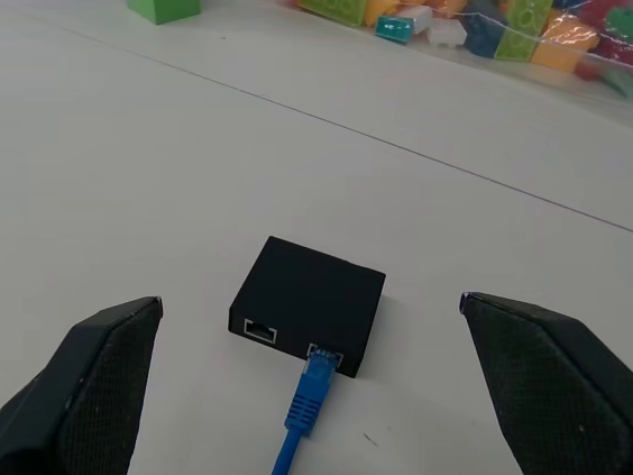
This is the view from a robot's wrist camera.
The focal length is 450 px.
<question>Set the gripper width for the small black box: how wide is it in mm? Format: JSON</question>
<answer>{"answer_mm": 49}</answer>
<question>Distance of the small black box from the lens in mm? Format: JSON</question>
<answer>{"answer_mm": 164}</answer>
